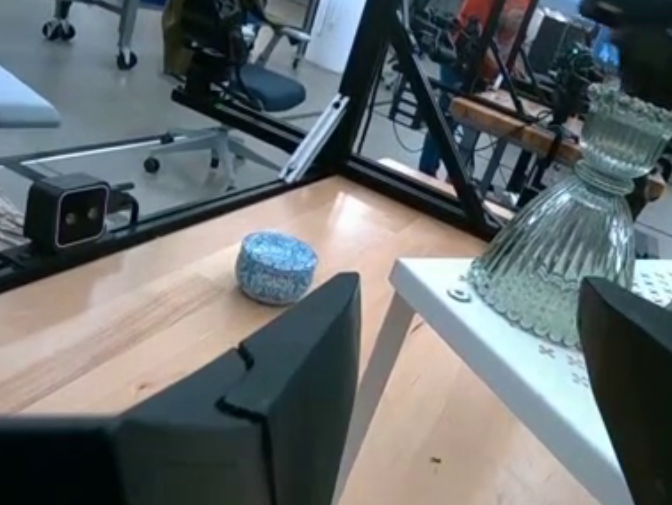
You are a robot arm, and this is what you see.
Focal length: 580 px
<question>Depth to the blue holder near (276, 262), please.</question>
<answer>Looks like 0.443 metres.</answer>
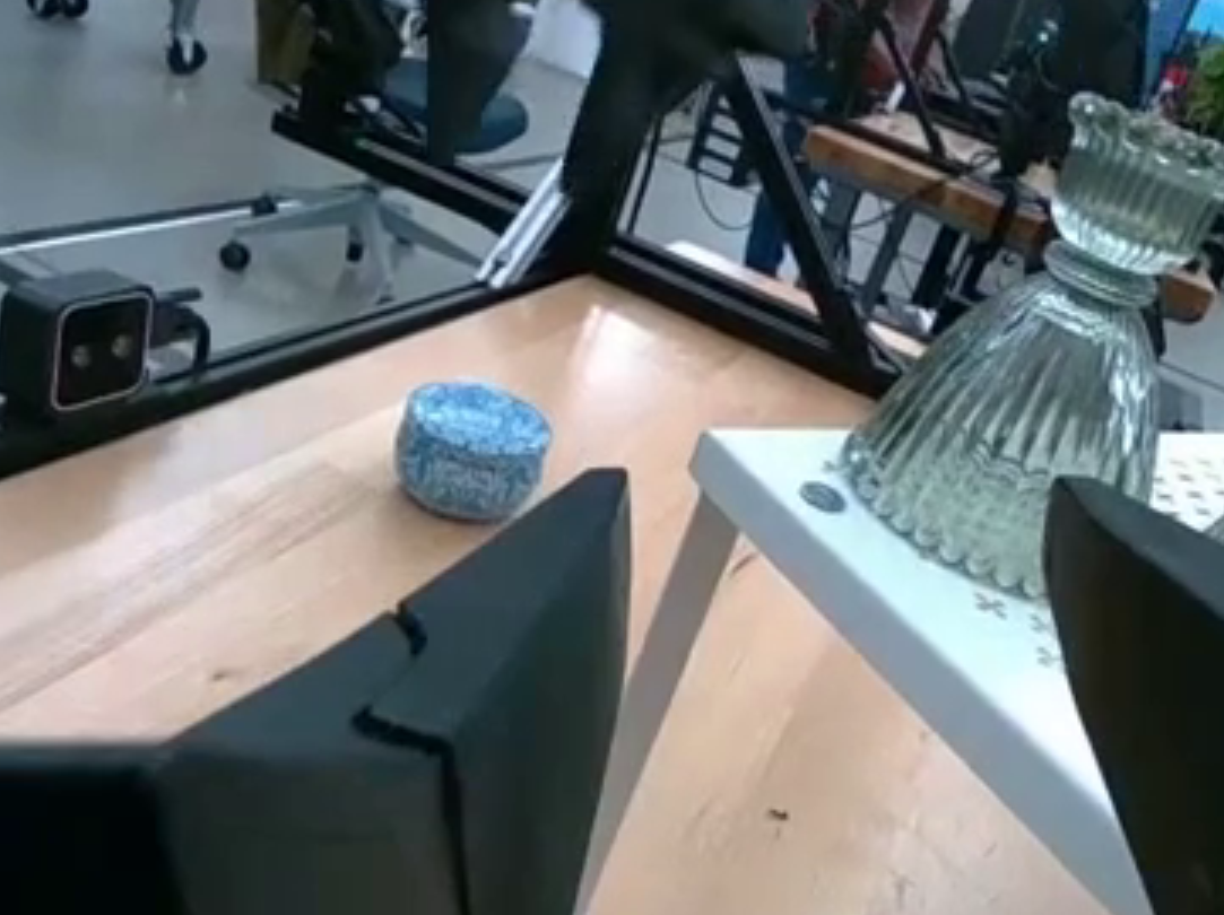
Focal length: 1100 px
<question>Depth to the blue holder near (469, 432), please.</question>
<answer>Looks like 0.446 metres.</answer>
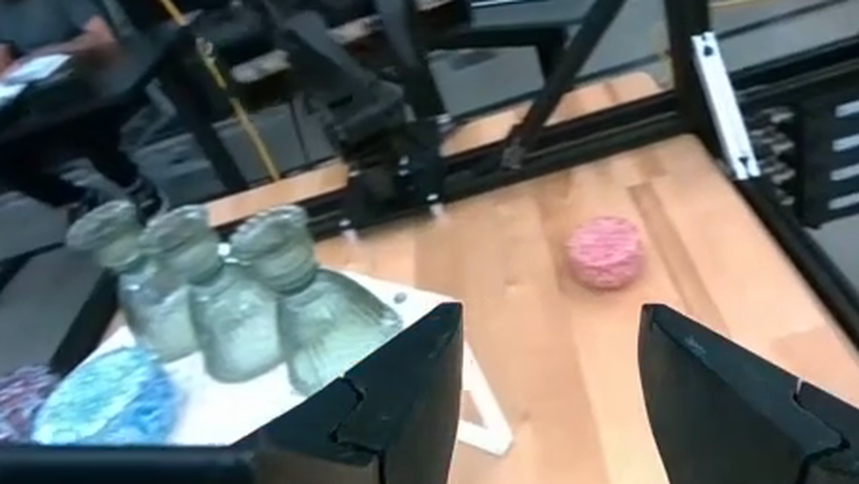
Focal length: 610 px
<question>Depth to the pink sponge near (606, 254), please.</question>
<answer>Looks like 0.519 metres.</answer>
